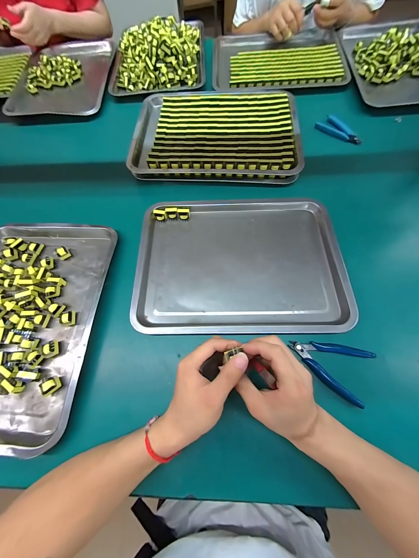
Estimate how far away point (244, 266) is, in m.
0.375
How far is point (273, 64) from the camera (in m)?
0.614
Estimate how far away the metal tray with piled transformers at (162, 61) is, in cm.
63.9
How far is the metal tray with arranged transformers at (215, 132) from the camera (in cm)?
49.6
